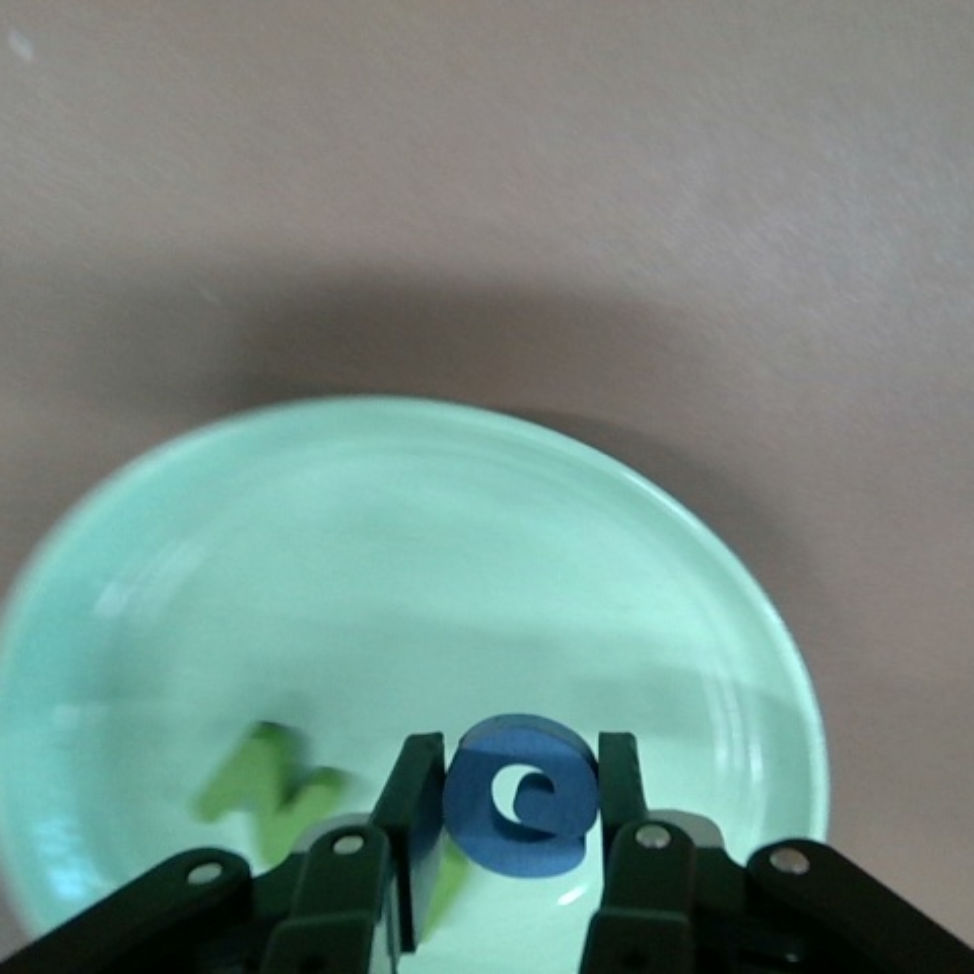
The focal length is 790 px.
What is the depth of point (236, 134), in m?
0.173
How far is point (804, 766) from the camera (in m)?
0.181
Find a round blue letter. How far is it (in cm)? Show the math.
Location: (520, 792)
Edge pixels: (497, 871), (548, 719)
Span in the image = sqrt((548 - 497)**2 + (871 - 719)**2) = 160 px
Actual span ~ 3.1 cm
Distance = focal length * actual span / span in the image = 790 * 3.1 / 160 = 15.3 cm
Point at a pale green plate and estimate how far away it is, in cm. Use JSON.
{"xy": [425, 538], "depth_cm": 18.9}
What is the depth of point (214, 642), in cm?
19.7
